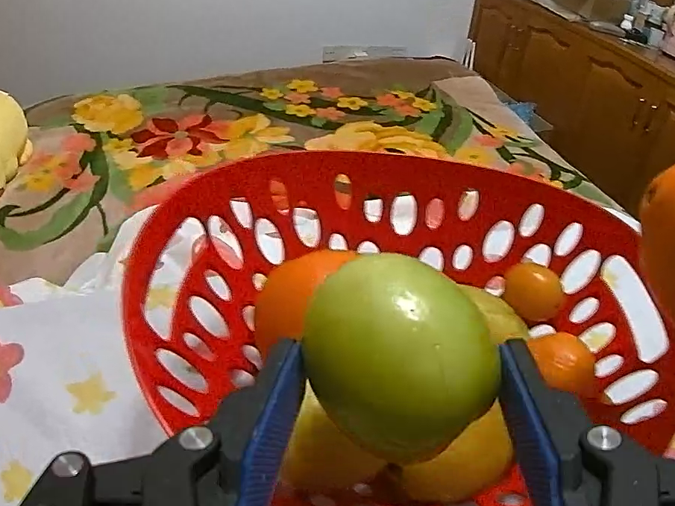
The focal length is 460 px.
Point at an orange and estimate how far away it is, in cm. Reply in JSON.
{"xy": [289, 294], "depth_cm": 20.0}
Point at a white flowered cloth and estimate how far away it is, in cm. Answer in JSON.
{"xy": [35, 393], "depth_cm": 19.5}
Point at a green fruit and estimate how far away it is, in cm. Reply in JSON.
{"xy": [401, 353], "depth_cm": 9.8}
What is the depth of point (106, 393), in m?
0.212
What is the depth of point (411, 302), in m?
0.105
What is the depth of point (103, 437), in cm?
19.1
